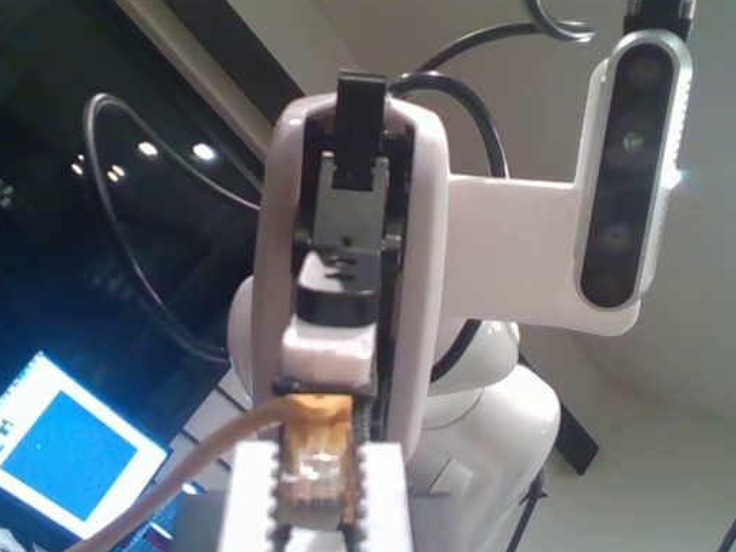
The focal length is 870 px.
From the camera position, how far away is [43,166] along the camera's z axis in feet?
9.310

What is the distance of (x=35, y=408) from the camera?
2.079m

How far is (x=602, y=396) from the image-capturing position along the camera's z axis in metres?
3.623

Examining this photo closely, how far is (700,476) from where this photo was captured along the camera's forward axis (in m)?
3.203

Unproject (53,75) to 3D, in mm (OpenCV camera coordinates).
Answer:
(-1024, -654, 2813)

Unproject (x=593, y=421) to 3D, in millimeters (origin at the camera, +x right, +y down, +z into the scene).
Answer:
(913, 586, 3591)

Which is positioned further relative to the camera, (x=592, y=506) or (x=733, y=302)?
(x=592, y=506)

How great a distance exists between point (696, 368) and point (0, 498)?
2.339 m

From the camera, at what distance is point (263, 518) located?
0.115m

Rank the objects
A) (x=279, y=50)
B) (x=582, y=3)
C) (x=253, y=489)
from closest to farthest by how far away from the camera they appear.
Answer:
(x=253, y=489) → (x=582, y=3) → (x=279, y=50)

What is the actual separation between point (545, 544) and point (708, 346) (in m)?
0.955

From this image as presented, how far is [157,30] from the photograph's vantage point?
2.715 m

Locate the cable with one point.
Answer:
(315, 446)

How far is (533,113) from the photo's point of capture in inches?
99.76

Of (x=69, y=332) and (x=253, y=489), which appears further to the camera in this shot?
(x=69, y=332)

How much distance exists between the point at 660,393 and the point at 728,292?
2.905 ft

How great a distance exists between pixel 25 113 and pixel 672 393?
8.440 feet

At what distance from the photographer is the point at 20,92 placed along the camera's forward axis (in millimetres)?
2775
